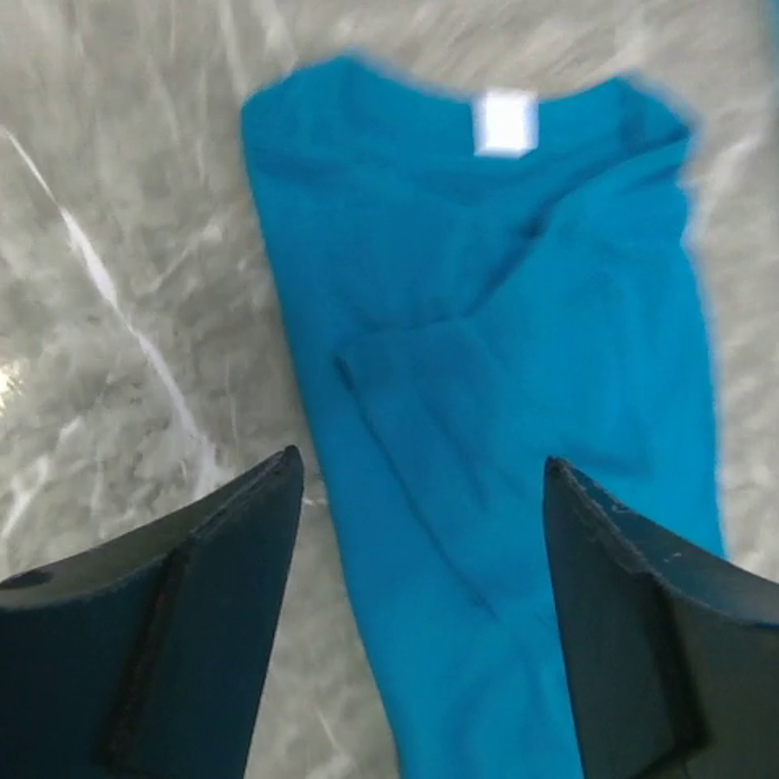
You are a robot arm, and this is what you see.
how far sideways is the cloth at (492, 315) from the tool tip
No need to be exact. Tell me briefly.
Probably 1 inch right.
If I wanted my jaws lined up with the small white label at (503, 112), how far would I slide sideways? No need to be exact. Tell me briefly.
From here, 1 inch right.
How far does the arm still need to advance before the fingertips are even with the small white label at (503, 112)? No need to be exact. Tell me briefly.
Approximately 7 inches.
